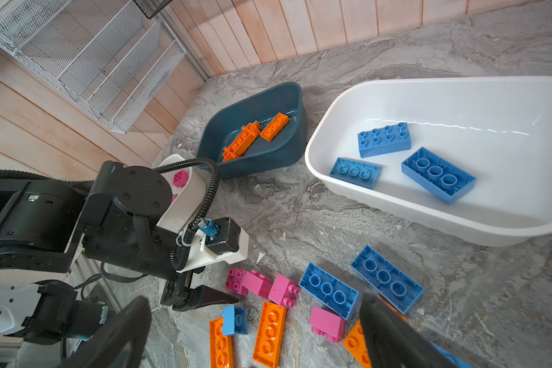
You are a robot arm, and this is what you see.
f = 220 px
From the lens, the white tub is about 10 inches away.
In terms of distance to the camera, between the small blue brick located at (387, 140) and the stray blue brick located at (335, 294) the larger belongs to the small blue brick.
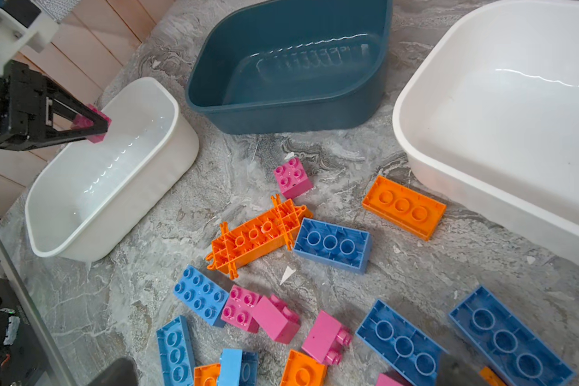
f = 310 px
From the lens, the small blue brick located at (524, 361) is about 8 inches away.
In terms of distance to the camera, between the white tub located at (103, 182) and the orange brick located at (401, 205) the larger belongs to the white tub.
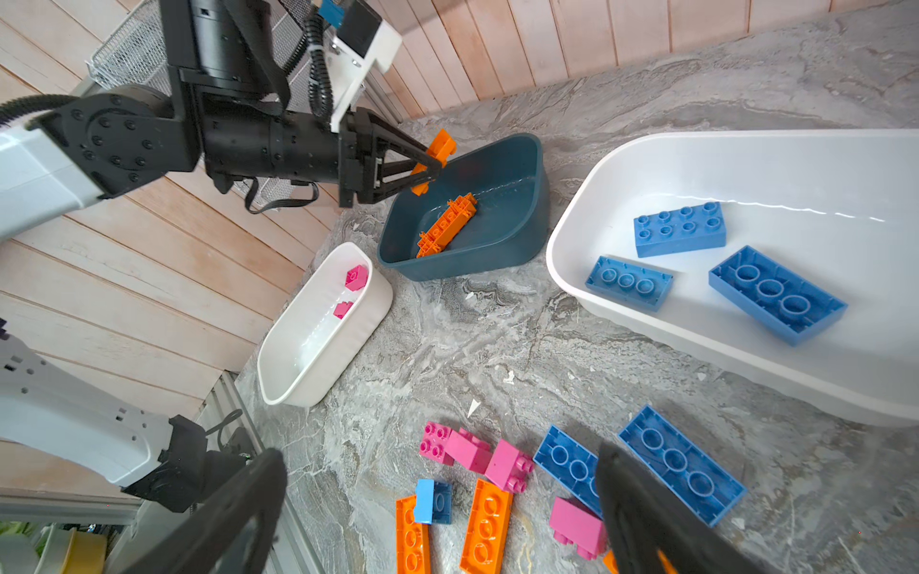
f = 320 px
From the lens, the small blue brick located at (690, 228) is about 11 inches away.
